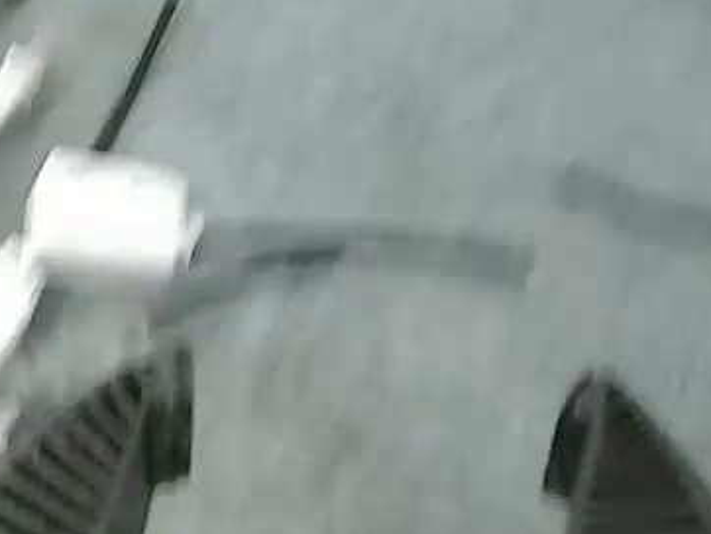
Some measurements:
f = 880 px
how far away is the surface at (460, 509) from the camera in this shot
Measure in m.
0.293

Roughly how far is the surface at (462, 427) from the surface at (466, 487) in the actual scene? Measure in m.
0.020

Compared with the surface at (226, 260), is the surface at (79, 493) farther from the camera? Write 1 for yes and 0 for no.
0

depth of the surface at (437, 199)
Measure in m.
0.329

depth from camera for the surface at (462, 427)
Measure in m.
0.305

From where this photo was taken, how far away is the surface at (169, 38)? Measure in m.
0.324

